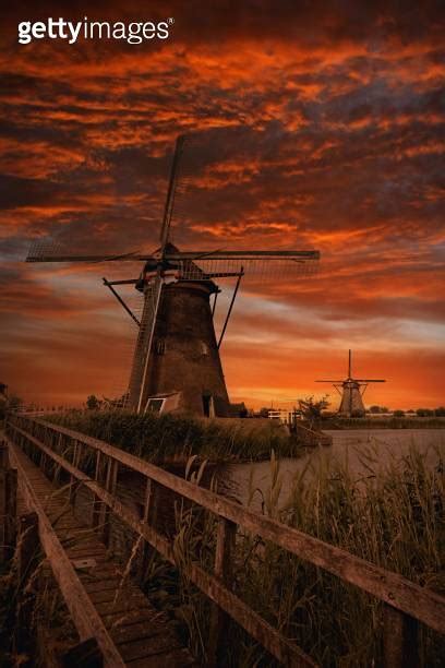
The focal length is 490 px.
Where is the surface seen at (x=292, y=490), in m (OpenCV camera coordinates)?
(0.62, 1.39, 4.34)

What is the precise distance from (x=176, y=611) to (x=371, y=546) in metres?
1.66

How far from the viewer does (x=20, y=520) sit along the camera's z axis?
335cm

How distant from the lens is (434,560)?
3770 mm

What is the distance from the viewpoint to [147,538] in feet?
13.3

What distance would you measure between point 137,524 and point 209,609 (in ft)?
3.14

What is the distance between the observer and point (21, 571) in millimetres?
3428

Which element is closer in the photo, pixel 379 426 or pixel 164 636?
pixel 164 636

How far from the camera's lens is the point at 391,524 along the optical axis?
4512 mm

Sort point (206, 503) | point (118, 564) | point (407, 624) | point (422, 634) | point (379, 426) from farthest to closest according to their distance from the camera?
point (379, 426) > point (118, 564) > point (206, 503) > point (422, 634) > point (407, 624)

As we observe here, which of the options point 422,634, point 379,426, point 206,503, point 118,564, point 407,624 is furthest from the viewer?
point 379,426

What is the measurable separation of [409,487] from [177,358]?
17909 millimetres

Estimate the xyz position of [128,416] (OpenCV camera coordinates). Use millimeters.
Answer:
(-3164, 2762, 16438)

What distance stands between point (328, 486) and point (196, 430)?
13829 mm

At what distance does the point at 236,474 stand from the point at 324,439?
1493cm

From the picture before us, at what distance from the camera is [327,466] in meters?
4.80

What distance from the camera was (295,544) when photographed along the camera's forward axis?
2299mm

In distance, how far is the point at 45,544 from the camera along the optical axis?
309 cm

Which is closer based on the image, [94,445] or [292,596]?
[292,596]

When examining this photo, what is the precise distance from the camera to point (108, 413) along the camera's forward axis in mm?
16734

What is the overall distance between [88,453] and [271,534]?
10.9 metres

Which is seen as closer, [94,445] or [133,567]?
[133,567]

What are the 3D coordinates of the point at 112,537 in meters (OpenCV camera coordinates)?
(-1.60, 2.97, 7.15)
